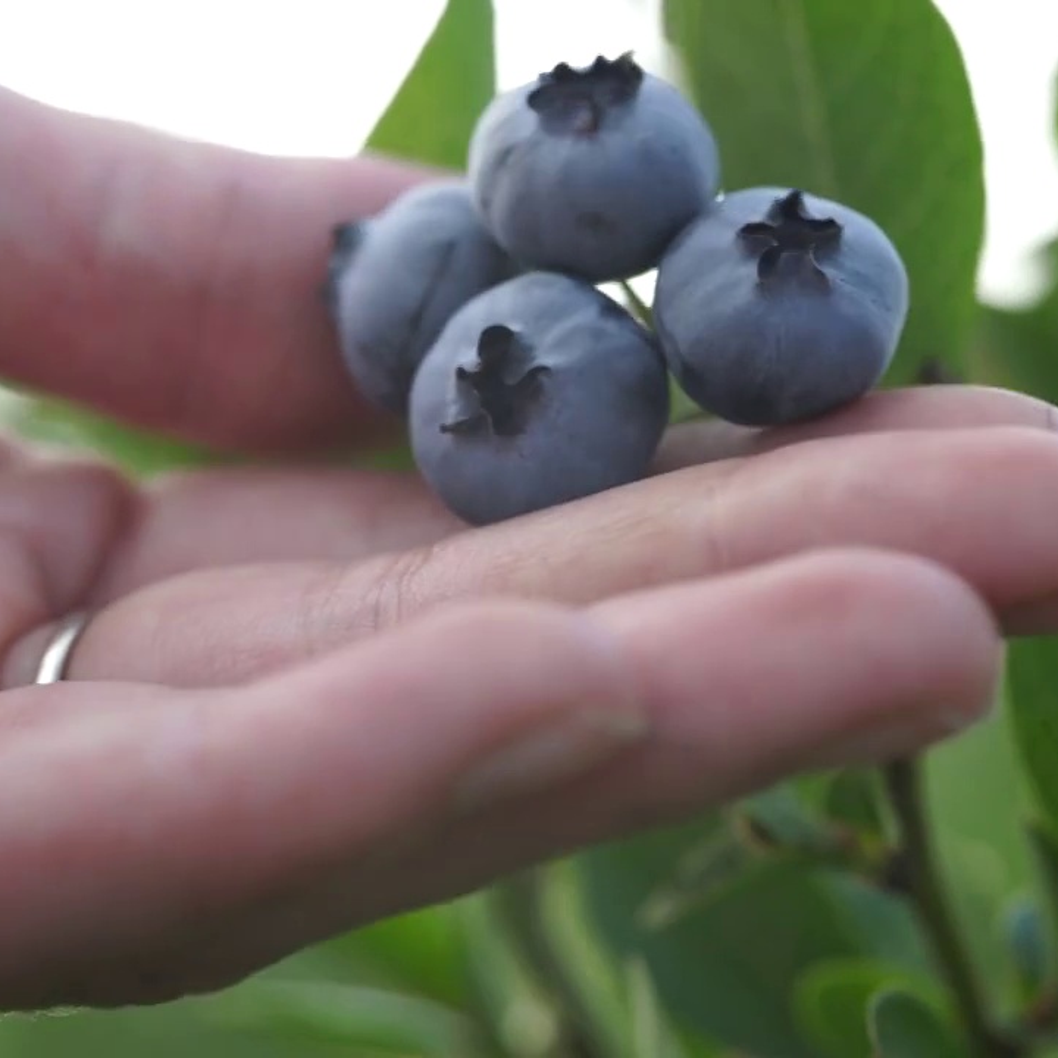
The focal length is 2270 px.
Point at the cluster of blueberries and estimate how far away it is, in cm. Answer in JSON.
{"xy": [540, 309], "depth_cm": 15.3}
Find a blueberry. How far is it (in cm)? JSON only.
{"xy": [537, 400], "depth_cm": 15.1}
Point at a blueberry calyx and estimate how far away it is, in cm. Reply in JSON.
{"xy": [585, 93], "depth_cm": 15.4}
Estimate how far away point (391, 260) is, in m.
0.169
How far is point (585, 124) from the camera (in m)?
0.153
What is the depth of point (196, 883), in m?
0.125
